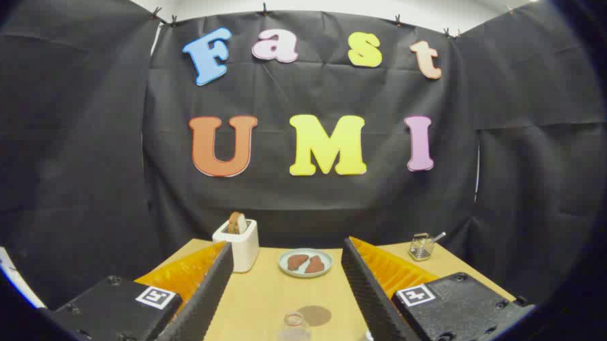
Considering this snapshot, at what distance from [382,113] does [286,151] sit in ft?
1.651

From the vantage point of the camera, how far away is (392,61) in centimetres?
96.8

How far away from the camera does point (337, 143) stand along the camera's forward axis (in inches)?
38.19

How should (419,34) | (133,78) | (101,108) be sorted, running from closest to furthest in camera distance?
1. (101,108)
2. (133,78)
3. (419,34)

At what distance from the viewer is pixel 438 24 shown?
0.958 m

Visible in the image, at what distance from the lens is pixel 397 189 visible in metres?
0.993

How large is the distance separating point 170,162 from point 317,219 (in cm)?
73.8

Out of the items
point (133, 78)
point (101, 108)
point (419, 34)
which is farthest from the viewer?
point (419, 34)

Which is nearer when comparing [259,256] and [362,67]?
[259,256]

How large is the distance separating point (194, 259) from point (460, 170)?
1296 millimetres

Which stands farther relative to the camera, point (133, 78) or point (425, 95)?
point (425, 95)

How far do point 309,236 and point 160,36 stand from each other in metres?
1.465

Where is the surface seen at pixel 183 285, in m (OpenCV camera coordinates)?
(-0.057, 0.067, 0.084)

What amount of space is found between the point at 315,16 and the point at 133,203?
4.671ft

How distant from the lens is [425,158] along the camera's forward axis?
99.4 centimetres

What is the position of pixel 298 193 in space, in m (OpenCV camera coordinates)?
(-0.021, 0.113, 0.957)

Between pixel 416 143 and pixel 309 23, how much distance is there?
0.900 metres

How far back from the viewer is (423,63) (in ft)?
3.168

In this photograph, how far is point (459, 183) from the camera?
1.013 meters

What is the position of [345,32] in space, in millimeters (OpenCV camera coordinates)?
(239, -824, 941)

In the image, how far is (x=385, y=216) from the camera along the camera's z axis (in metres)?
0.997

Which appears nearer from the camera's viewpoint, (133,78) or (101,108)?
(101,108)

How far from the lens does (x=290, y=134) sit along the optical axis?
0.954 metres
